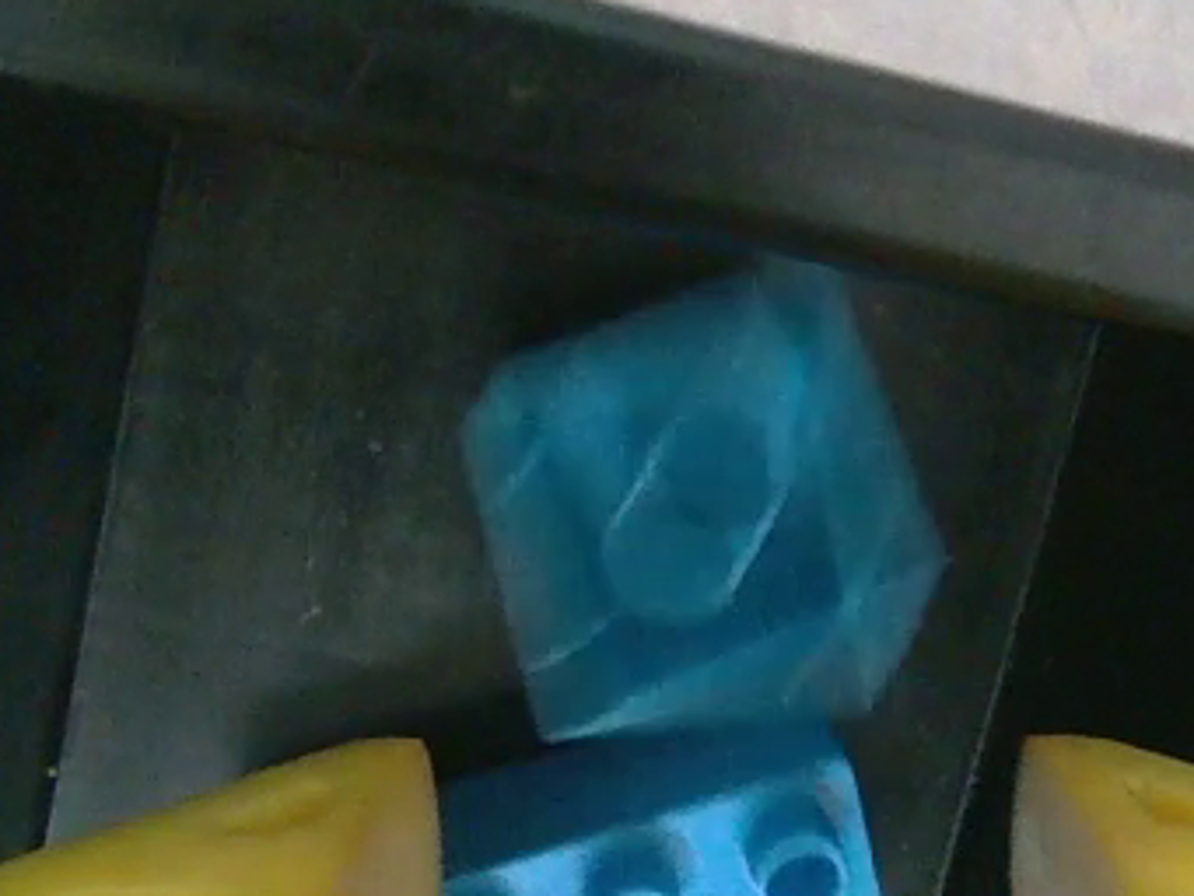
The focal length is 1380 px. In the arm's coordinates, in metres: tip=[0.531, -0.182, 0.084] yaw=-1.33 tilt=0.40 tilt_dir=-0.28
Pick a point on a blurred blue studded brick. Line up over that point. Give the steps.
Blurred blue studded brick: pixel (709, 491)
Where the gripper would land: (636, 619)
Gap right in the image ≈ 0.007 m
Gap up in the image ≈ 0.012 m
Image right, in the arm's axes = (cos(yaw), sin(yaw)) = (cos(-1.33), sin(-1.33)) = (0.238, -0.971)
Image up, in the arm's axes = (-sin(yaw), cos(yaw)) = (0.971, 0.238)
Move = gap right × image right + gap up × image up = 0.007 × (0.238, -0.971) + 0.012 × (0.971, 0.238) = (0.013, -0.004) m
Target = tip + move = (0.531, -0.182) + (0.013, -0.004) = (0.544, -0.186) m
Length of the move = √(0.013² + (-0.004)²) = 0.014 m
Lined up before moving (within 0.02 m)? 0.014 < 0.02, so yes
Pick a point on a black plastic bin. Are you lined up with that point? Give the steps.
Black plastic bin: pixel (667, 117)
Where the gripper would land: (636, 619)
Gap right in the image ≈ -0.008 m (as if seen from straight overhead; perspective puts the point's pixel right of the landing spot)
Gap up in the image ≈ 0.046 m
Image right, in the arm's axes = (cos(yaw), sin(yaw)) = (cos(-1.33), sin(-1.33)) = (0.238, -0.971)
Image up, in the arm's axes = (-sin(yaw), cos(yaw)) = (0.971, 0.238)
Move = gap right × image right + gap up × image up = -0.008 × (0.238, -0.971) + 0.046 × (0.971, 0.238) = (0.043, 0.019) m
Target = tip + move = (0.531, -0.182) + (0.043, 0.019) = (0.574, -0.163) m
Length of the move = √(0.043² + 0.019²) = 0.047 m
Lined up (within 0.02 m)? 0.047 ≥ 0.02, so no
